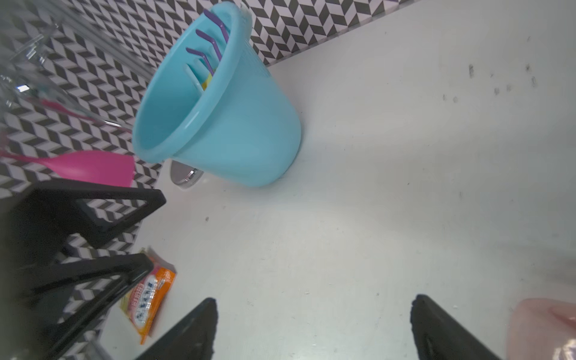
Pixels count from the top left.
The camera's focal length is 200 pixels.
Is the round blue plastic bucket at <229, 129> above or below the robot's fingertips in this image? Above.
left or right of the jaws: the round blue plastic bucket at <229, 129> Left.
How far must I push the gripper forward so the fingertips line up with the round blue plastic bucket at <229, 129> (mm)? About 178 millimeters.
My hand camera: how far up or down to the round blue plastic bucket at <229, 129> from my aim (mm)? Up 39 millimeters.
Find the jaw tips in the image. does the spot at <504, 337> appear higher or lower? Lower.
